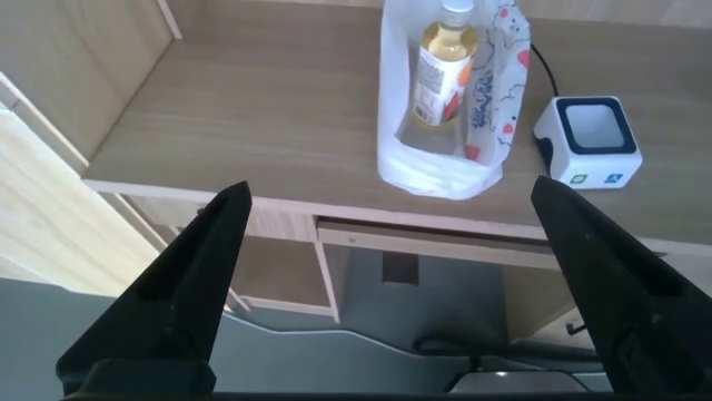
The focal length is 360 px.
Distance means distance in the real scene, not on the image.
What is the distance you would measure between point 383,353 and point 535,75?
0.797 meters

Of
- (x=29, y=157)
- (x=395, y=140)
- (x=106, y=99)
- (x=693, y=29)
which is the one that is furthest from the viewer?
(x=693, y=29)

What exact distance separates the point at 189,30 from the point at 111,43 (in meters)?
0.176

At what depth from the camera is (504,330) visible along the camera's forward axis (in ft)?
3.476

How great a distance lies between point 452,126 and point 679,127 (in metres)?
0.348

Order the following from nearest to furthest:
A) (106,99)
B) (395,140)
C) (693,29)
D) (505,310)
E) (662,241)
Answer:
(395,140), (662,241), (106,99), (693,29), (505,310)

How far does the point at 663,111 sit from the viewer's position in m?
0.567

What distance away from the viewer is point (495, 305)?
1.102 m

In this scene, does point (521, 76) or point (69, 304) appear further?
point (69, 304)

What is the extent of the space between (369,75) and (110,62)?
39.0 centimetres

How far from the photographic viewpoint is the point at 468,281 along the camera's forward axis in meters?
1.148

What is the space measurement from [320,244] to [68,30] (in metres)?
0.456

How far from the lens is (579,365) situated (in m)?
1.048

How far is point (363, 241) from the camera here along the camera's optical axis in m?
0.581

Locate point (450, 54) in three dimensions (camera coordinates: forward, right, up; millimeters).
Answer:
(433, 113, 181)

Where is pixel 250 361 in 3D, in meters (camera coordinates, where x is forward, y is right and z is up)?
(1.032, -0.291, -0.433)

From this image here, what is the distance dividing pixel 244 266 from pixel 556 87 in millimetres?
870

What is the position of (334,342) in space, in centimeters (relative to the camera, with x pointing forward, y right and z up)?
(105.8, -5.8, -38.9)

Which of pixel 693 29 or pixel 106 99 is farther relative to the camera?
pixel 693 29

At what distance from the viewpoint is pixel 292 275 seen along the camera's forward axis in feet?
3.407

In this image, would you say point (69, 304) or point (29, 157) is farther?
point (69, 304)

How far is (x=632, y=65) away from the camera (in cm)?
62.6

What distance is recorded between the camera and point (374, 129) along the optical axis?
542mm
